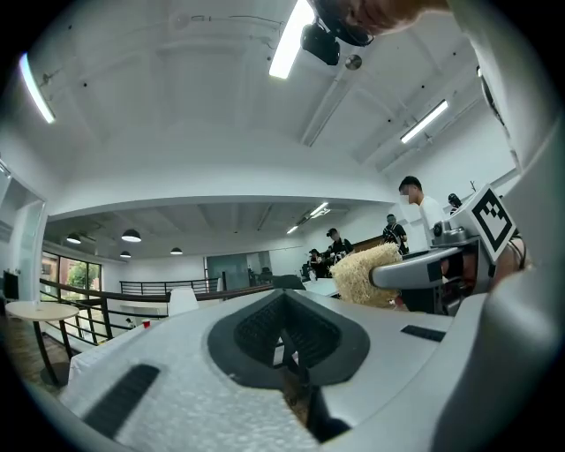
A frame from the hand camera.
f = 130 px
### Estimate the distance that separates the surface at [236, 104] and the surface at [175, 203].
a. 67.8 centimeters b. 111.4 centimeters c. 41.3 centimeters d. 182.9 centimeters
d

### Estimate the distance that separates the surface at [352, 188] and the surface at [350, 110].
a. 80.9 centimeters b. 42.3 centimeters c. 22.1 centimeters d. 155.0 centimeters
d

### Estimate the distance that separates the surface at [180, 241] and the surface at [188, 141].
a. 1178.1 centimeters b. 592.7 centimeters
b

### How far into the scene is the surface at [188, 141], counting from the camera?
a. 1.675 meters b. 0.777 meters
a

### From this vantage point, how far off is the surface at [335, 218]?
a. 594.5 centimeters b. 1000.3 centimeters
a

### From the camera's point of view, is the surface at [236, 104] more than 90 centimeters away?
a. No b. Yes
b

